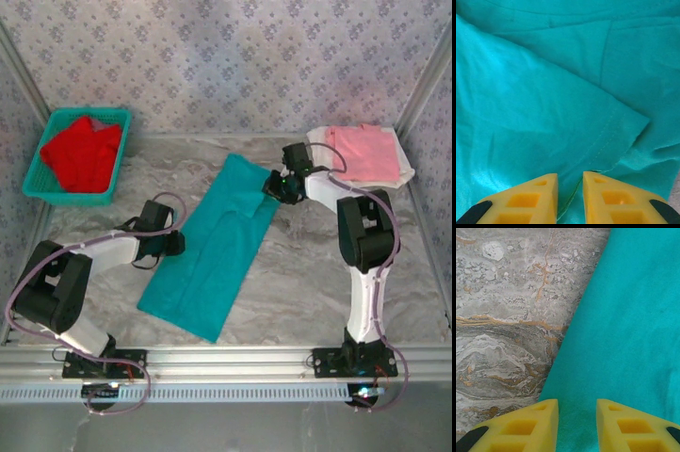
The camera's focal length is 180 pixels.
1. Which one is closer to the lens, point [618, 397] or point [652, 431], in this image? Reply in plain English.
Point [652, 431] is the nearer one.
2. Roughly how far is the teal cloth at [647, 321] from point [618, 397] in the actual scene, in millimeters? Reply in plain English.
Around 48 mm.
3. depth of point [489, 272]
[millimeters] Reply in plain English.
Its depth is about 96 mm.
